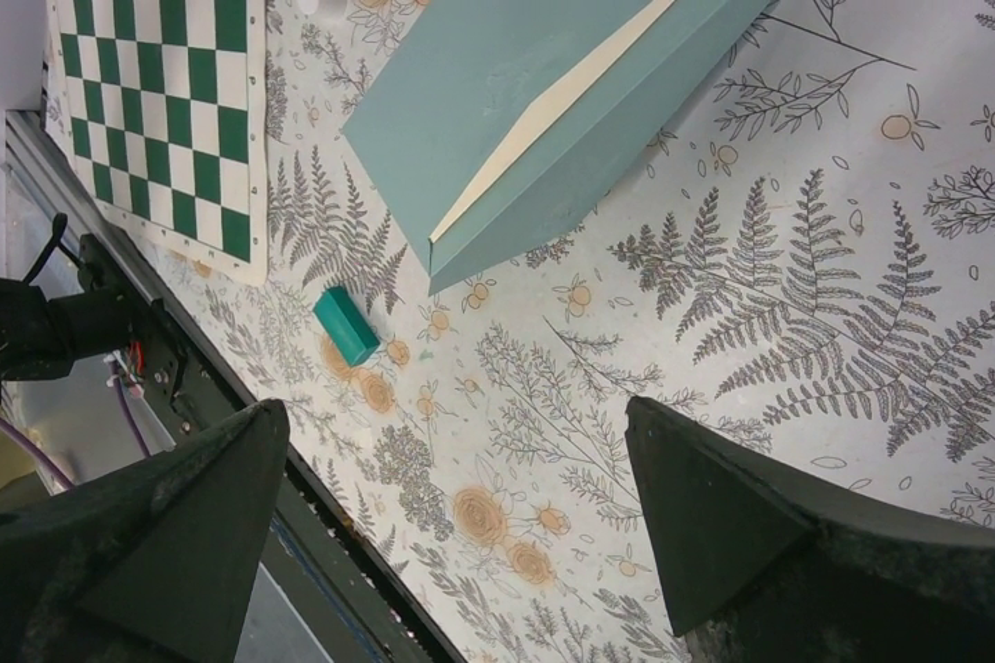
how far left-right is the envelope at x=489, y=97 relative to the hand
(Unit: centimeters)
Right by 1.6cm.
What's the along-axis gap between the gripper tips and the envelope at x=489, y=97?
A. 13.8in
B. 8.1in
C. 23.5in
B
